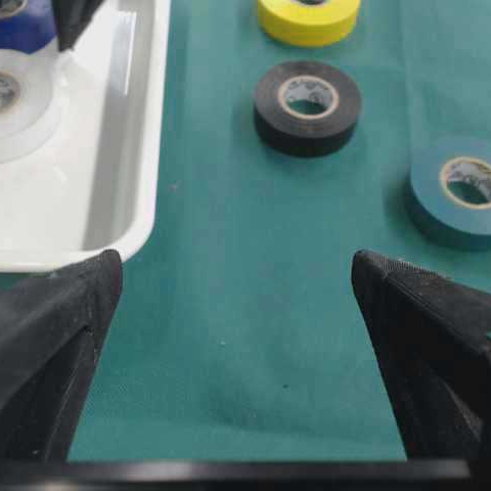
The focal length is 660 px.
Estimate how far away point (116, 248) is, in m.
0.31
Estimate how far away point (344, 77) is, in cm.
41.9
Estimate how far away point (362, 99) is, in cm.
43.4
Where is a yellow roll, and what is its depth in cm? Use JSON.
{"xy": [301, 23], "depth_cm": 44.5}
